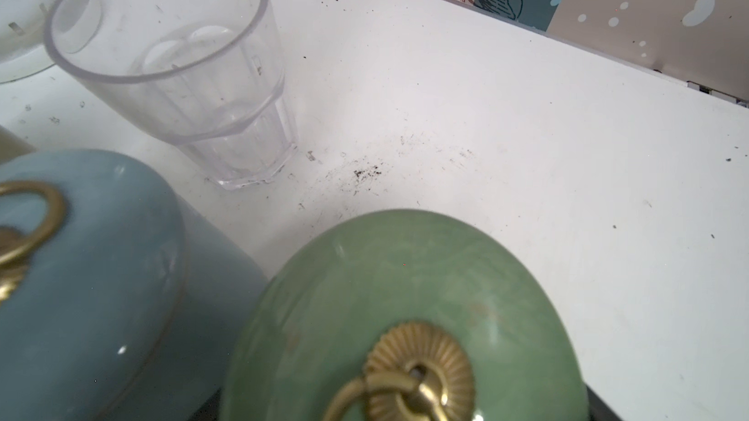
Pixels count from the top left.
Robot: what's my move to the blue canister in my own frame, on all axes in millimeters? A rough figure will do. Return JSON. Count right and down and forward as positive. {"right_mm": -70, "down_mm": -31, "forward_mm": -10}
